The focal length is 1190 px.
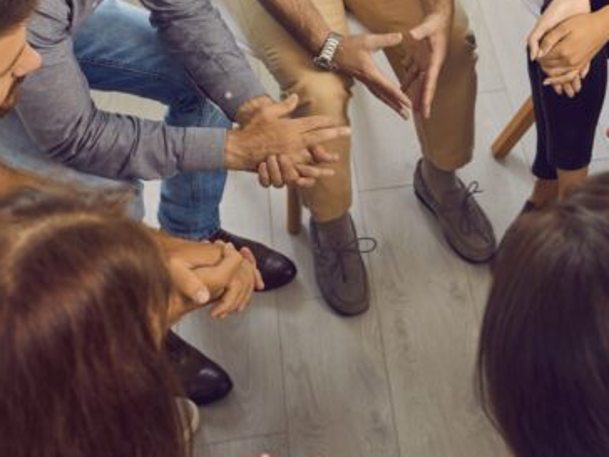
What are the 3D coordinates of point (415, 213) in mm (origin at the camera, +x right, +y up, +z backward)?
(223, 30, -2401)

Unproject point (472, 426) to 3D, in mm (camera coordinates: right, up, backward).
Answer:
(281, -333, -1996)

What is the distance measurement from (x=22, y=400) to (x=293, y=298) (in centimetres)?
138

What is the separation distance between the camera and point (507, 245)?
36.7 inches

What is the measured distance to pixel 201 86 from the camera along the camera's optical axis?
6.69ft

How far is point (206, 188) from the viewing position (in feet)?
7.18

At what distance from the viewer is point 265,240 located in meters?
2.40

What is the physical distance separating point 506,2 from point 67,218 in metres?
2.02

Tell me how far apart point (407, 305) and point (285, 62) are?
51cm

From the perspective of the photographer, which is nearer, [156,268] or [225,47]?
[156,268]

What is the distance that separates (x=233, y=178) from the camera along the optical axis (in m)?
2.54

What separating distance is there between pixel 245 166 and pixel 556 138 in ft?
1.97

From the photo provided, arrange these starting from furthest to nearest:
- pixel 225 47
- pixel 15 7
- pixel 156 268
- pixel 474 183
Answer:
pixel 474 183 → pixel 225 47 → pixel 15 7 → pixel 156 268

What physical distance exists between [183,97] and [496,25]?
95 centimetres

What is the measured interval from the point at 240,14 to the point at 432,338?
26.2 inches

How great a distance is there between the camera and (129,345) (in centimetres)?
98

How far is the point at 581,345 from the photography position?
0.85 metres

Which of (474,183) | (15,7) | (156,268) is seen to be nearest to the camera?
(156,268)

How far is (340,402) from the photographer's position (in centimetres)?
207

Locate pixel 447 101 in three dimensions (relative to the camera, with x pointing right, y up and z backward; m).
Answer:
(0.26, 0.24, -2.19)

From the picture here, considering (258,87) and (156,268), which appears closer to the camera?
(156,268)

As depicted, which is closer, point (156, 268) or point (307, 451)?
point (156, 268)

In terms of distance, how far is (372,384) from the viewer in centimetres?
210
